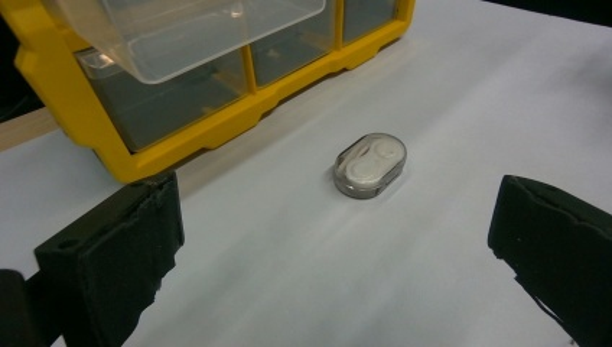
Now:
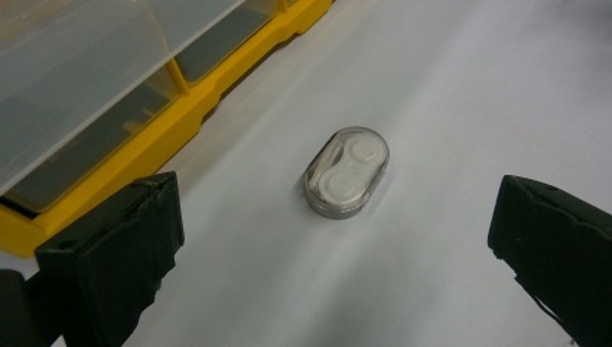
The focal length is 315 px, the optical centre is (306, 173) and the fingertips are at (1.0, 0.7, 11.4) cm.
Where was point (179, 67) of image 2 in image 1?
[254, 74]
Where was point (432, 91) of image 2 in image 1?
[453, 120]
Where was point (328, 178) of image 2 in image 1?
[354, 165]
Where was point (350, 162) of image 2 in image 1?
[373, 156]
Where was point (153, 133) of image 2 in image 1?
[222, 116]
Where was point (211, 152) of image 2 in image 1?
[263, 140]
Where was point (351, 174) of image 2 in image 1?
[372, 165]
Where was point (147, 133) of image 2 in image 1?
[218, 116]
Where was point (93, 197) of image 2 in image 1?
[171, 150]
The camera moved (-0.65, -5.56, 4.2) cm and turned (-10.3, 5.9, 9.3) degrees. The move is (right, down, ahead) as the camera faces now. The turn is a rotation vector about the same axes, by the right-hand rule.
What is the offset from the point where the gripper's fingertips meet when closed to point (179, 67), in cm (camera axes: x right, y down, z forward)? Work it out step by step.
Match in image 1: (254, 74)
Lens distortion: small
Without the rotation = (254, 74) rotated by (10.3, -5.9, -9.3) degrees = (193, 18)
Parallax in y = 18 - 67 = -49 px
Pixels from centre = 18 - 173 = -155 px
Depth = (focal length * move down - pixels from centre * move ahead) / parallax = (315 * (-5.56) - (-155) * 4.2) / (-49) = (-1751.4 - (-651)) / (-49) = -1100.4 / (-49) = 22.5 cm
Right of the camera = (x - centre x) * depth / focal length = (179 - 306) * 22.5 / 315 = -9.1 cm
Down from the camera = (y - centre y) * depth / focal length = (67 - 173) * 22.5 / 315 = -7.6 cm
From the fingertips = (right, down, depth) - fingertips = (-9.1, -7.6, 22.5) - (1.0, 0.7, 11.4) = (-10.1, -8.3, 11.1) cm
If I closed now, would that point be between the fingertips? no
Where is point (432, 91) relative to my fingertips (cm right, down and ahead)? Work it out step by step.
Match in image 1: (453, 120)
Lens distortion: small
Without the rotation = (453, 120) rotated by (10.3, -5.9, -9.3) degrees = (407, 42)
Parallax in y = 42 - 91 = -49 px
Pixels from centre = 42 - 173 = -131 px
Depth = (focal length * move down - pixels from centre * move ahead) / parallax = (315 * (-5.56) - (-131) * 4.2) / (-49) = (-1751.4 - (-550.2)) / (-49) = -1201.2 / (-49) = 24.5 cm
Right of the camera = (x - centre x) * depth / focal length = (432 - 306) * 24.5 / 315 = 9.8 cm
Down from the camera = (y - centre y) * depth / focal length = (91 - 173) * 24.5 / 315 = -6.4 cm
From the fingertips = (right, down, depth) - fingertips = (9.8, -6.4, 24.5) - (1.0, 0.7, 11.4) = (8.8, -7.1, 13.1) cm
If I closed now, would that point be between the fingertips? no
